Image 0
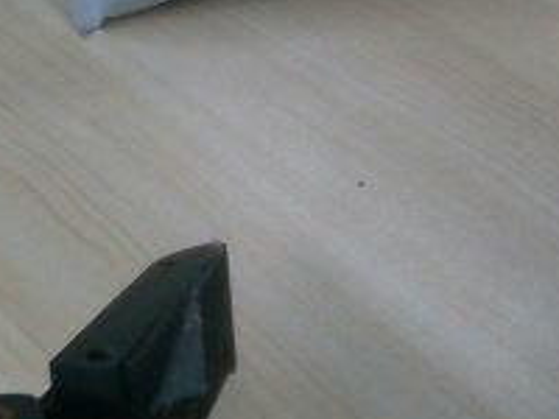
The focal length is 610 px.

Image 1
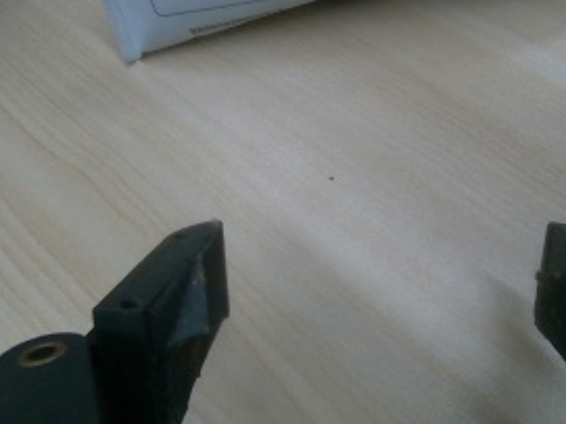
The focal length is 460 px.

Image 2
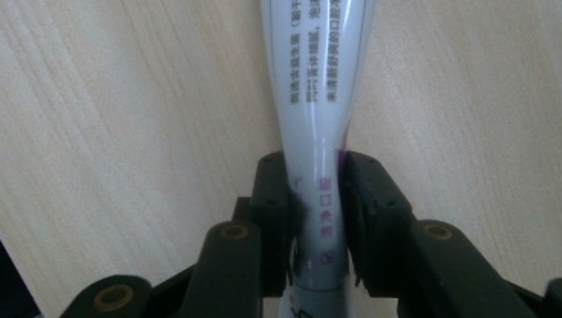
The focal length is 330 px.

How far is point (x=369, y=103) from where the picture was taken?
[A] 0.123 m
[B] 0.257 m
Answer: A
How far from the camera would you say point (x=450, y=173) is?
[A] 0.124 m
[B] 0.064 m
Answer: A
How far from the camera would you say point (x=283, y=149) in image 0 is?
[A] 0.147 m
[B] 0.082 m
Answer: A
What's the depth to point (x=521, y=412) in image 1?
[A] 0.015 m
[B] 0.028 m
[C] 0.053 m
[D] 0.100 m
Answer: D
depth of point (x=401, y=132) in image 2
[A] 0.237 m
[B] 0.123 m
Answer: B
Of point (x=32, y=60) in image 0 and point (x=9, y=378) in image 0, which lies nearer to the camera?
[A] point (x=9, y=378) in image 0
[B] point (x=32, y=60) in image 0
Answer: A
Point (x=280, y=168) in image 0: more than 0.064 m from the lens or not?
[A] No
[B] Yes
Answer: B
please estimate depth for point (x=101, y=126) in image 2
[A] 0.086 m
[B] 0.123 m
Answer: B
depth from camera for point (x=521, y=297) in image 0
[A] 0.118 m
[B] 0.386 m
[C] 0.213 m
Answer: A
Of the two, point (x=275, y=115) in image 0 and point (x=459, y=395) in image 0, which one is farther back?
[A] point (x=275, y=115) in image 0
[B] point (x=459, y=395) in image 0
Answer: A
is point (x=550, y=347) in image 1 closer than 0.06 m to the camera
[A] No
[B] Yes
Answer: A
